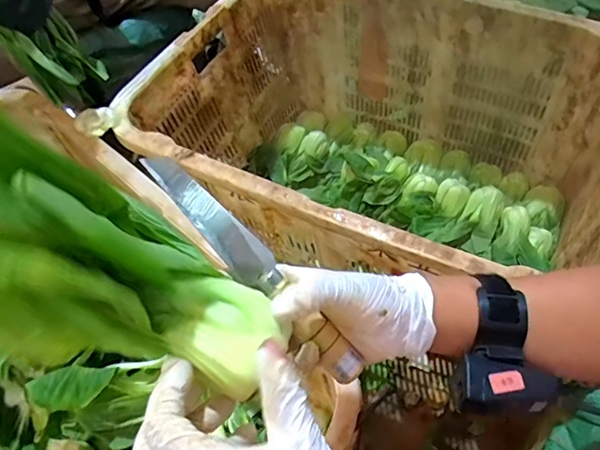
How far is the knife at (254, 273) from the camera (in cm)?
32.5
